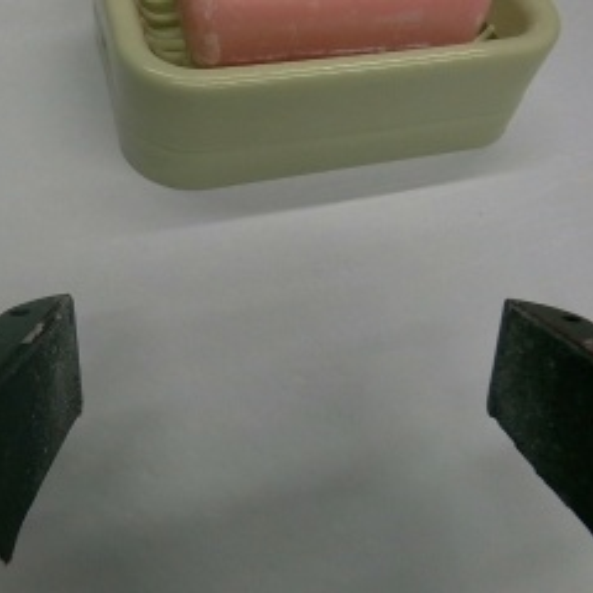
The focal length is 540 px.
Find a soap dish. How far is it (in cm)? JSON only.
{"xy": [238, 124], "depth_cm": 13.3}
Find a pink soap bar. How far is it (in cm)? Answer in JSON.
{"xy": [240, 30], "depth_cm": 12.4}
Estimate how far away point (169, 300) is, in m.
0.13
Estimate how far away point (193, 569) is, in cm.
10.3
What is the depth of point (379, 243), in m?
0.14
